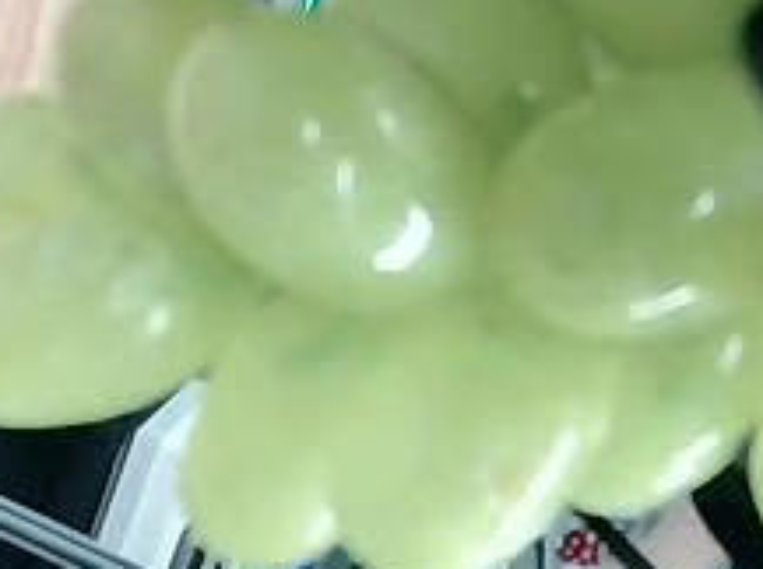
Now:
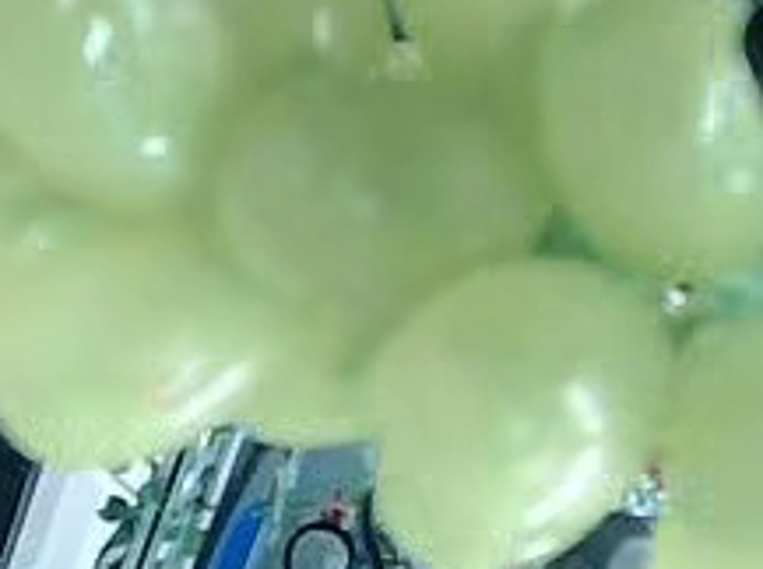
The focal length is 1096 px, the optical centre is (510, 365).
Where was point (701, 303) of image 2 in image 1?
out of view
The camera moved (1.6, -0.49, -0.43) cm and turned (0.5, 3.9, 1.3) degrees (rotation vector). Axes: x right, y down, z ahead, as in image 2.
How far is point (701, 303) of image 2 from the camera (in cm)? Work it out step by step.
Match in image 1: out of view, so can't triangulate
Depth: about 14.6 cm
